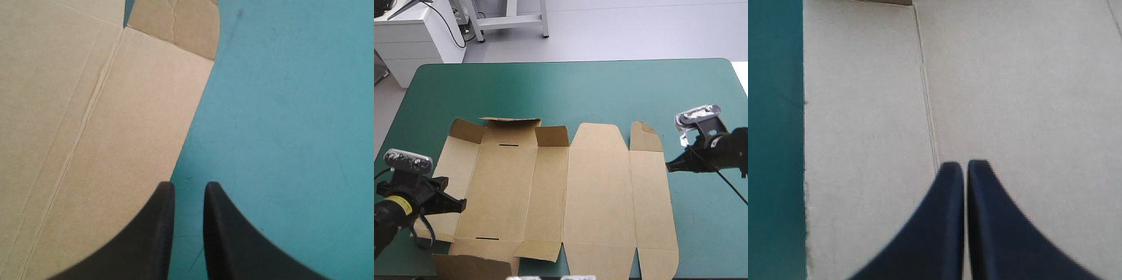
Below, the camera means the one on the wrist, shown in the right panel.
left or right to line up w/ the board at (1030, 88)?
right
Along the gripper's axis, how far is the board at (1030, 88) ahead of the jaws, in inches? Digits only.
8.7
